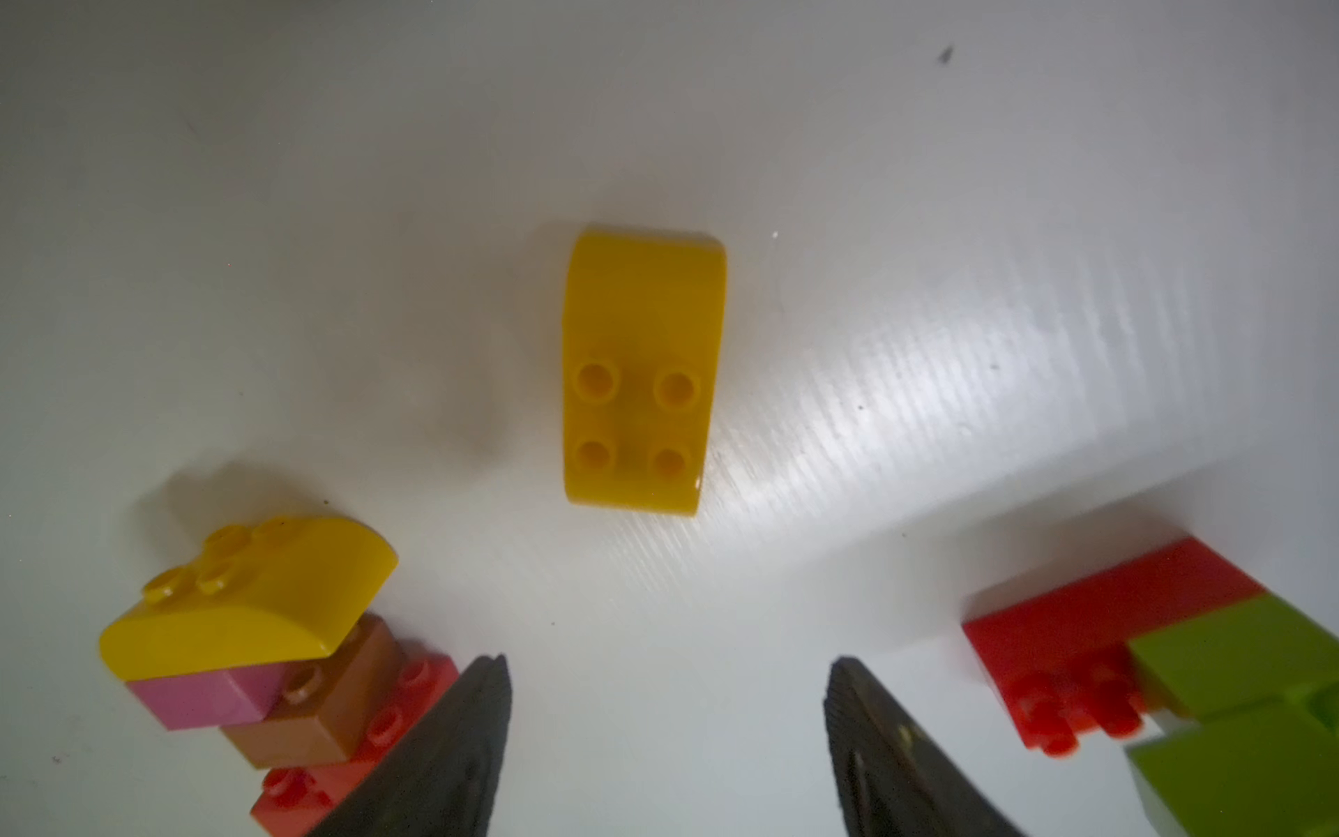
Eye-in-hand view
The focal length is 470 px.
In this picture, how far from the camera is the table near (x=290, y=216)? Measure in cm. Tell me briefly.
Approximately 10.3 cm.

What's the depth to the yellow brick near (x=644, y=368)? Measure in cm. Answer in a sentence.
The depth is 9.5 cm.

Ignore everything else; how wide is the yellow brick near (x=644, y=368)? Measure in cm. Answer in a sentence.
I'd put it at 3.1 cm.

